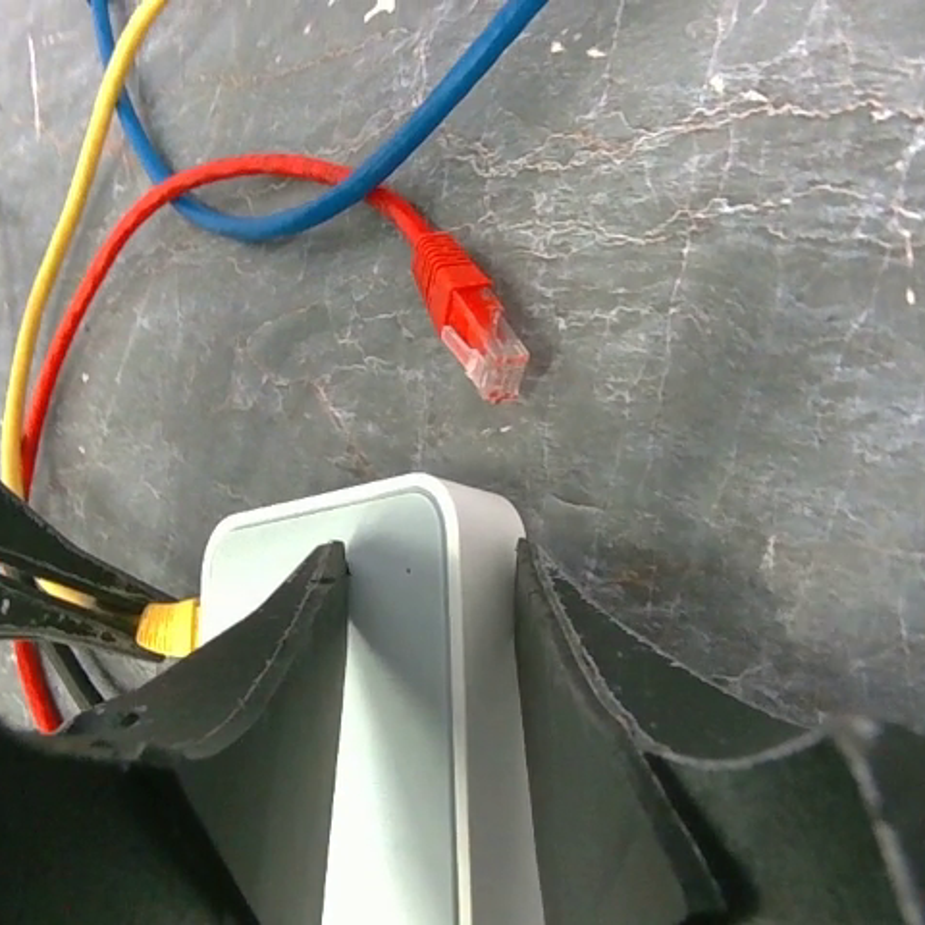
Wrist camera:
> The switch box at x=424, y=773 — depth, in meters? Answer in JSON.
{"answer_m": 0.131}
